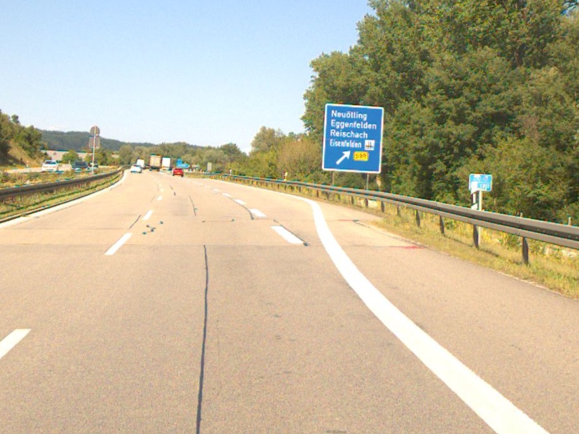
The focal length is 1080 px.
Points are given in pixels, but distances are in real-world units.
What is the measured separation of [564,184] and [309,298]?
54875 millimetres

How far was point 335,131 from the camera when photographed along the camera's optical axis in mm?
63932

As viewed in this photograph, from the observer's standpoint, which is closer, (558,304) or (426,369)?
(426,369)

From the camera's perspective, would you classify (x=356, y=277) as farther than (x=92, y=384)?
Yes

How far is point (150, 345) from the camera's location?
9.42 m

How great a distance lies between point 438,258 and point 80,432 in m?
13.1

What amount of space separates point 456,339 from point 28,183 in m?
33.0

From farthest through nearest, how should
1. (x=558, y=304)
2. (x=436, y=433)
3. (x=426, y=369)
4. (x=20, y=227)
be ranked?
1. (x=20, y=227)
2. (x=558, y=304)
3. (x=426, y=369)
4. (x=436, y=433)

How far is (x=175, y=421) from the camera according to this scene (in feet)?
21.6

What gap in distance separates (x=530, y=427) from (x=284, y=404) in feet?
5.17

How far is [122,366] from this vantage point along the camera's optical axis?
8436mm

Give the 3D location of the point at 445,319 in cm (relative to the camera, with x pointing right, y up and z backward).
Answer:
(160, -100, -1119)

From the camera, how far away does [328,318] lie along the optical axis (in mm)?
11140

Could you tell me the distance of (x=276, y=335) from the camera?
33.3 feet

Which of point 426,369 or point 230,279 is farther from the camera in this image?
point 230,279

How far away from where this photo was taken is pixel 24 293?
13.3 metres

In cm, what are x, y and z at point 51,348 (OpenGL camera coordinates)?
(-204, -108, -922)

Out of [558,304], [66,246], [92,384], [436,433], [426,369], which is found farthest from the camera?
[66,246]

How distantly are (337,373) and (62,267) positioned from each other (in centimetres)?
916

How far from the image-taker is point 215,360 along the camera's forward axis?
867 cm

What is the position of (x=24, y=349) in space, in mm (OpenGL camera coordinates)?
(-2247, -1072, -9092)

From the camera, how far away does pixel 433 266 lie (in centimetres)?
1719

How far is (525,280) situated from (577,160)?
51224mm
